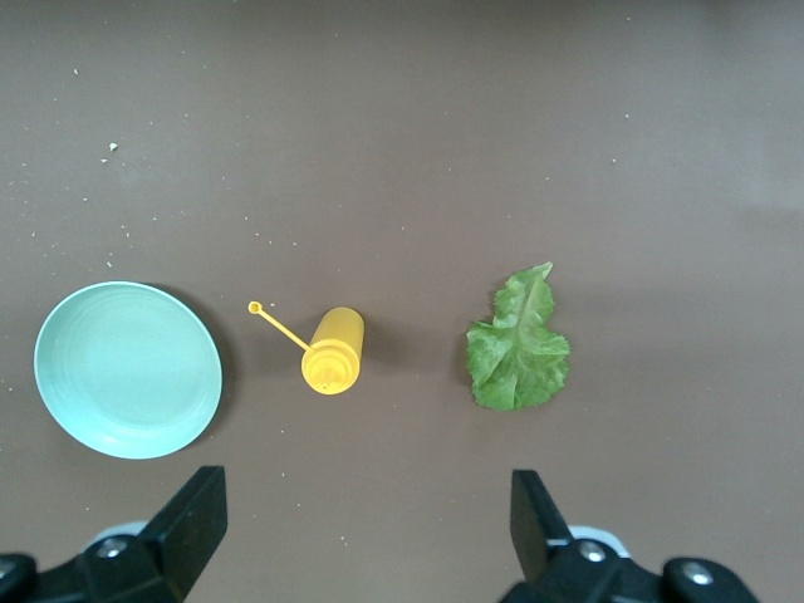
<question>Using the camera's axis convention (x right, y down, z forward), give the vector in millimeters that goes from the gripper's fingertips to the green lettuce leaf.</question>
<answer>135, 8, 371</answer>
<question>Write the position of the yellow plastic squeeze bottle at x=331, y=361 relative to the camera as x, y, z, in millimeters, using the axes x right, y down, z forward.</question>
<answer>-58, 45, 383</answer>
